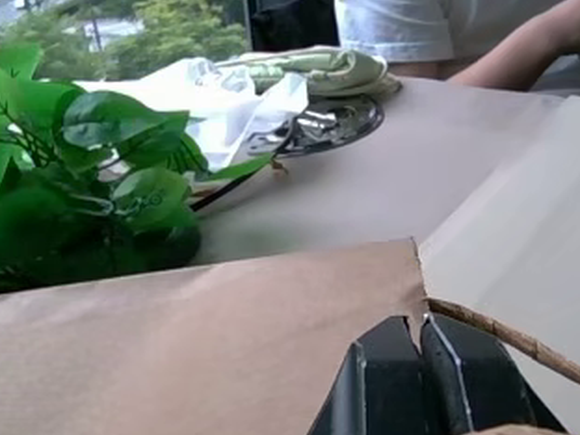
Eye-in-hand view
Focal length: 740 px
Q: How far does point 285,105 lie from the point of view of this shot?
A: 68.5 centimeters
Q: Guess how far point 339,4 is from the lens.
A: 97.8 centimeters
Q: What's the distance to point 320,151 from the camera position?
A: 66.0 centimeters
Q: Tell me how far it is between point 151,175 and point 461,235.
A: 20.0 centimeters
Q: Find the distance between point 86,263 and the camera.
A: 44.8 centimeters
